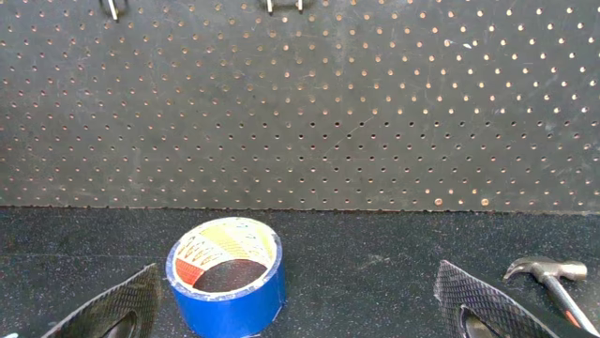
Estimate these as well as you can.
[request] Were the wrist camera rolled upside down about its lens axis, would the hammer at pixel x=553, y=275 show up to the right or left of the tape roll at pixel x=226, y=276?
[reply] left
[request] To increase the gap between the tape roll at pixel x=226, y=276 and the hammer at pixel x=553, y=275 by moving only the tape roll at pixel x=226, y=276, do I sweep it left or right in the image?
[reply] left
